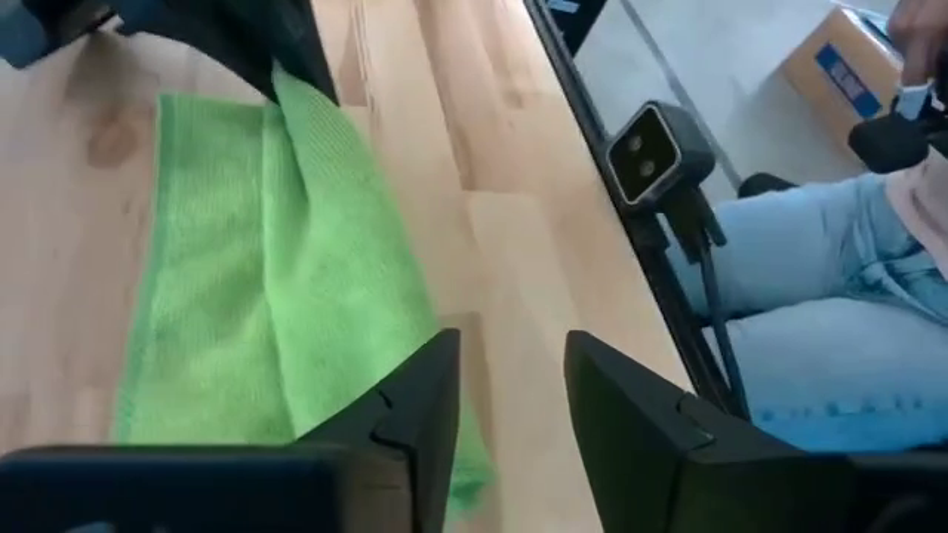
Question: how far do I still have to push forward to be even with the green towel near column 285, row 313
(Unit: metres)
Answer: Approximately 0.064 metres.

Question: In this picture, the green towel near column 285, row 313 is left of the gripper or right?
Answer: The answer is left.

